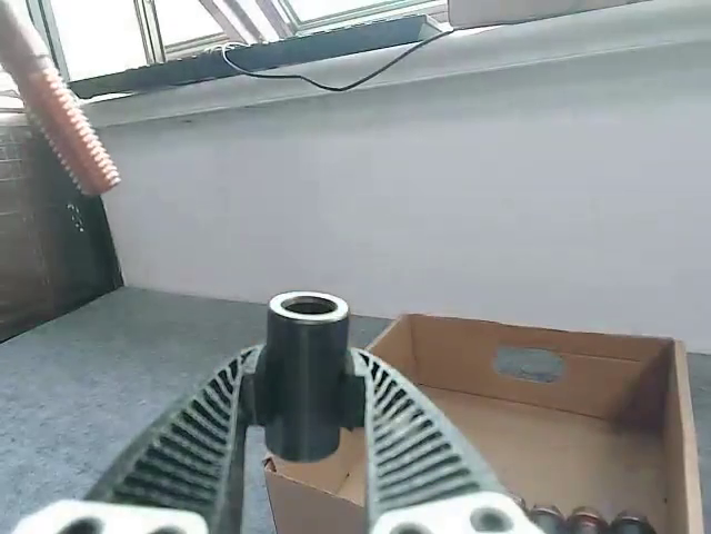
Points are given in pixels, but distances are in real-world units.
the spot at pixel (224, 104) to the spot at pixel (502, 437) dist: 44.1 centimetres
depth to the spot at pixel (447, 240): 50.8 centimetres
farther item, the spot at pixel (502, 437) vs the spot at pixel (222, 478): the spot at pixel (502, 437)
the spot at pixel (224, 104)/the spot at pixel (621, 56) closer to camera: the spot at pixel (621, 56)
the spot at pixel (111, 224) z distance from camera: 77.1 centimetres
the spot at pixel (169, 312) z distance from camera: 66.3 centimetres
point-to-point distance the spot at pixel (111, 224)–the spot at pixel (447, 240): 54.1 centimetres
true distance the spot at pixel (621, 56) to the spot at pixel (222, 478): 41.0 centimetres
